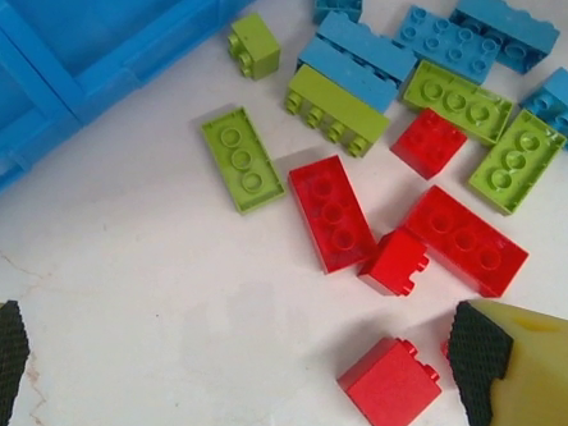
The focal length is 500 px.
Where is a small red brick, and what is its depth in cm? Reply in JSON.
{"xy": [389, 386], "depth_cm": 25.6}
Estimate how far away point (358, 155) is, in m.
0.324
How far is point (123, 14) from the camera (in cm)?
36.2
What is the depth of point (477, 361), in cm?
8.4
